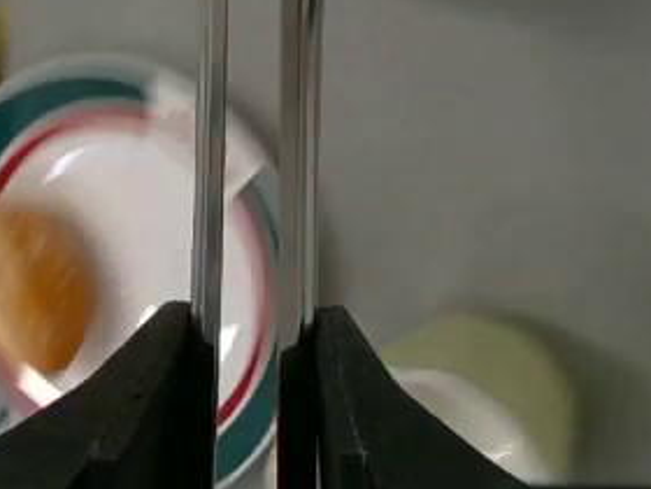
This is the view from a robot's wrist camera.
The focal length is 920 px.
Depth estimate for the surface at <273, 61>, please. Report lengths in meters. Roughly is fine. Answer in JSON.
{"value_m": 0.37}
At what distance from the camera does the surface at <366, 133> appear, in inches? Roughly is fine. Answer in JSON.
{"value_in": 14}
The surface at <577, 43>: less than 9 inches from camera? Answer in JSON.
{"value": false}
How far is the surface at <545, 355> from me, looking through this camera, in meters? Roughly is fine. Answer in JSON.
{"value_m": 0.34}
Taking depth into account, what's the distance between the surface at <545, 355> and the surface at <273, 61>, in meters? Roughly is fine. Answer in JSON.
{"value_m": 0.16}
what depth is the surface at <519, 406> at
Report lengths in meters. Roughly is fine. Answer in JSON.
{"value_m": 0.28}
